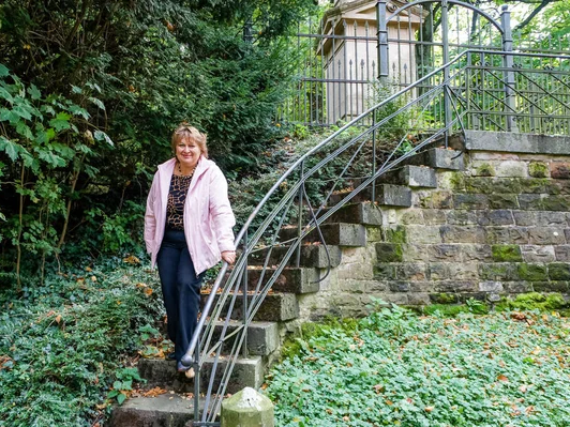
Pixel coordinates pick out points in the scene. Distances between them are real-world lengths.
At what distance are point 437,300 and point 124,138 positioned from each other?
3.95 meters

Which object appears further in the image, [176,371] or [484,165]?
[484,165]

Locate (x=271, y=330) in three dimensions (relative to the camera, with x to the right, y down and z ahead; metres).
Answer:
(-0.11, 0.94, 3.79)

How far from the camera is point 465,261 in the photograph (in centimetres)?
533

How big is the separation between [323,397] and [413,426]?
2.07ft

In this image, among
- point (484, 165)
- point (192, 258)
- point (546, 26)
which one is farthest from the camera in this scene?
point (546, 26)

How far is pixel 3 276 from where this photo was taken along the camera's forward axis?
185 inches

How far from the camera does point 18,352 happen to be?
12.0ft

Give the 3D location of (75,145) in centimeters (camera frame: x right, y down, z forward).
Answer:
(-192, -63, 437)

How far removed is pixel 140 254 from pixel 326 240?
2.31 metres

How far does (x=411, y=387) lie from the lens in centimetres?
349

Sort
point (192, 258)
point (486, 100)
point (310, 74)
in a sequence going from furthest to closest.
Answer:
point (310, 74) → point (486, 100) → point (192, 258)

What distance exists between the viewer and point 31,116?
3847mm

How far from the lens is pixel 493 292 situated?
536cm

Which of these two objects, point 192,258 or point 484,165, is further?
point 484,165

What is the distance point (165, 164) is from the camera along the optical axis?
3.42 metres

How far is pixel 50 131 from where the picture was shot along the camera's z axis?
3.88 m

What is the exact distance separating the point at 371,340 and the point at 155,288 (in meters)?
2.05

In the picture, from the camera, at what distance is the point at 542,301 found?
5417mm

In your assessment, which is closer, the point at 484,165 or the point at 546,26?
the point at 484,165

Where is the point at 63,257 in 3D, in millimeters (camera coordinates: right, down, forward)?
(-2494, 496, 5367)

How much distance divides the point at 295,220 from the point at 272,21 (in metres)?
3.07

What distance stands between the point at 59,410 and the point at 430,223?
399 centimetres
